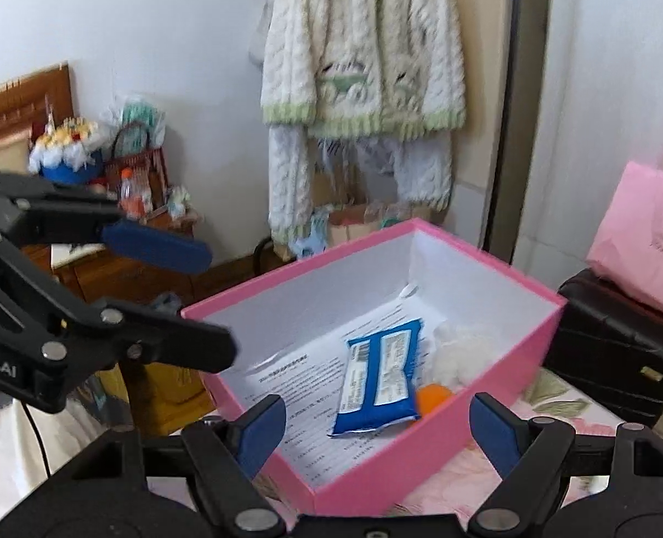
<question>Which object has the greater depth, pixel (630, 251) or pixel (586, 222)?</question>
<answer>Pixel (586, 222).</answer>
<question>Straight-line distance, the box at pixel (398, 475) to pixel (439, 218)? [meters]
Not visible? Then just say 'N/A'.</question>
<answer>1.198 meters.</answer>
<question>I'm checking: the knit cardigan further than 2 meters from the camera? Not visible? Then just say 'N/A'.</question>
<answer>No.</answer>
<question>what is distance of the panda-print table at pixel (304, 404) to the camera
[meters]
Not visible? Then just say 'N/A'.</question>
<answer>N/A</answer>
